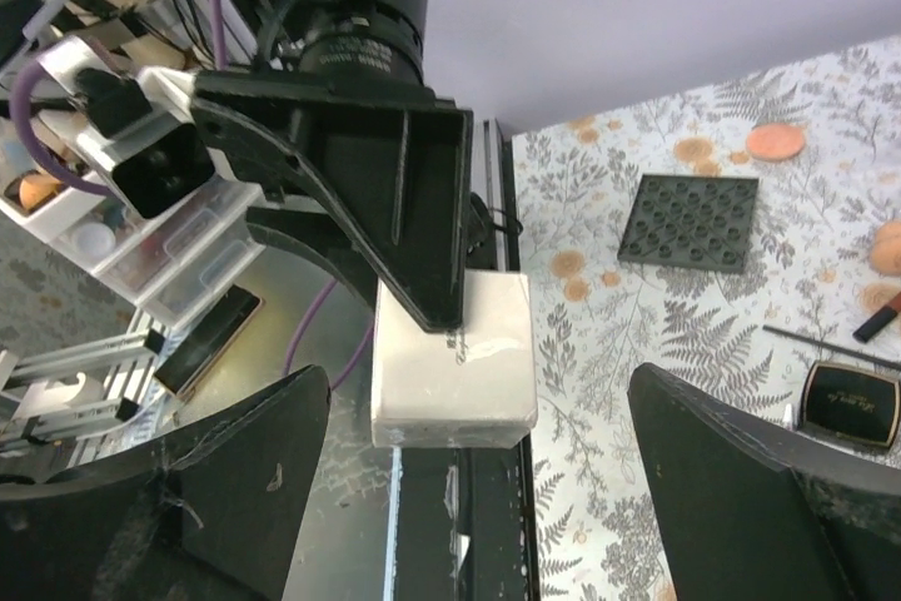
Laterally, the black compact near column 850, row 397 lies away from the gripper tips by 11.7in right.
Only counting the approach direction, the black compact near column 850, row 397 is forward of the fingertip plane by 5.5in.
